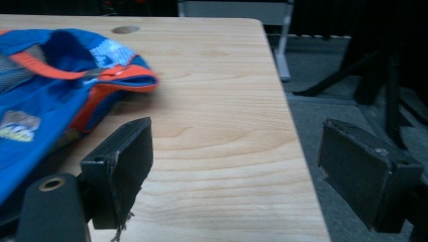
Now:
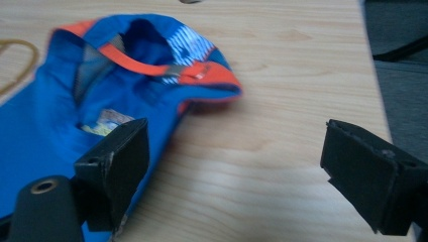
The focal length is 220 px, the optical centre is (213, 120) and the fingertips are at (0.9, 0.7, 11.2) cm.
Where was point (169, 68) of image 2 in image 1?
[89, 71]
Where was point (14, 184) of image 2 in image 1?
out of view
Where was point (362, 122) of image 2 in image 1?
[270, 107]
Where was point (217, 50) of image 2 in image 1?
[139, 57]
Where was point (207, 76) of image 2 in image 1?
[125, 71]
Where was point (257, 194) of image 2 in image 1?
[177, 172]
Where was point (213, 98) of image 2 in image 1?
[129, 87]
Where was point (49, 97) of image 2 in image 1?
out of view
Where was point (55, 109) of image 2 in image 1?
out of view
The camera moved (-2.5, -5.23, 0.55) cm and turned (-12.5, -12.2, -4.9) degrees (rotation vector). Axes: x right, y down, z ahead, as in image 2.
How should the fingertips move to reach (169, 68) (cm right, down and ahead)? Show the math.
Match in image 1: (89, 71)
Lens distortion: small
With the camera's turn undone = (89, 71) rotated by (12.5, 12.2, 4.9) degrees = (144, 16)
Parallax in y = 16 − 68 = -52 px
Pixels from centre = 16 − 120 = -104 px
Depth = (focal length × move down − pixels from centre × move ahead) ÷ parallax = (220 × (-5.23) − (-104) × 0.55) ÷ (-52) = (-1150.6 − (-57.2)) ÷ (-52) = -1093.4 ÷ (-52) = 21.0 cm
Right of the camera = (x − centre x) × depth ÷ focal length = (169 − 213) × 21.0 ÷ 220 = -4.2 cm
Down from the camera = (y − centre y) × depth ÷ focal length = (68 − 120) × 21.0 ÷ 220 = -5.0 cm
From the fingertips = (right, down, depth) − fingertips = (-4.2, -5.0, 21.0) − (0.9, 0.7, 11.2) = (-5.1, -5.7, 9.8) cm
Between the fingers? no
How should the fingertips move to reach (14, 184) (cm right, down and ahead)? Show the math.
Match in image 1: out of view, so can't triangulate
Depth ≈ 17.7 cm
Right of the camera = (x − centre x) × depth ÷ focal length = (14 − 213) × 17.7 ÷ 220 = -16.0 cm
Down from the camera = (y − centre y) × depth ÷ focal length = (184 − 120) × 17.7 ÷ 220 = 5.1 cm
From the fingertips = (right, down, depth) − fingertips = (-16.0, 5.1, 17.7) − (0.9, 0.7, 11.2) = (-16.9, 4.4, 6.5) cm
Between the fingers? no
